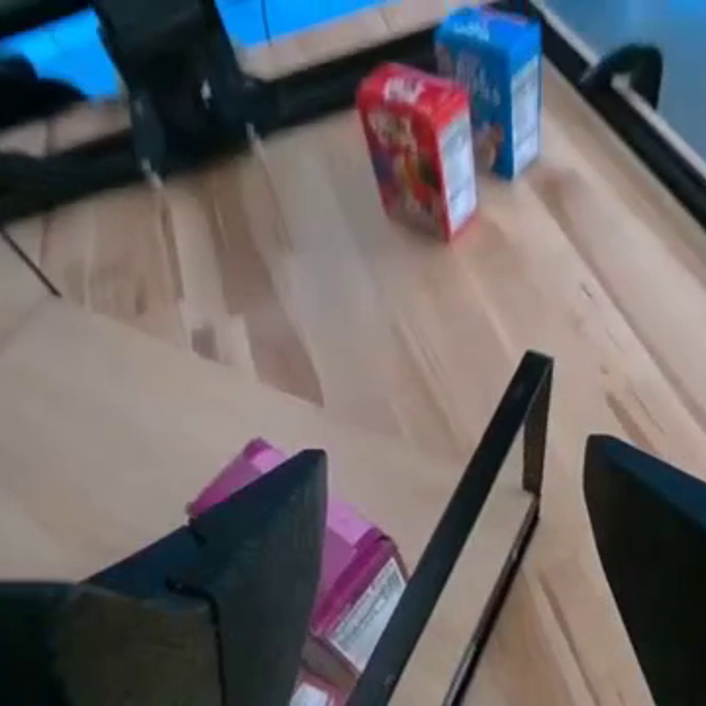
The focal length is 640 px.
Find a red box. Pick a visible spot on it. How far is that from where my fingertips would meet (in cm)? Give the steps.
Where the fingertips would meet: pixel (460, 461), depth ≈ 10.9 cm
Red box: pixel (410, 104), depth ≈ 44.0 cm
Ahead = object depth - fingertip depth = 44.0 - 10.9 = 33.1 cm
Right of the fingertips ≈ -0.2 cm
Down from the fingertips ≈ -19.1 cm
Straight-line distance = √(ahead² + right² + down²) = √(33.1² + (-0.2)² + (-19.1)²) = 38.2 cm
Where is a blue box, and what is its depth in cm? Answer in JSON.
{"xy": [485, 40], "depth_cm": 47.2}
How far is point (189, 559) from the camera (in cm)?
6.4
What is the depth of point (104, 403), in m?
0.433
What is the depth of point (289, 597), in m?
0.079
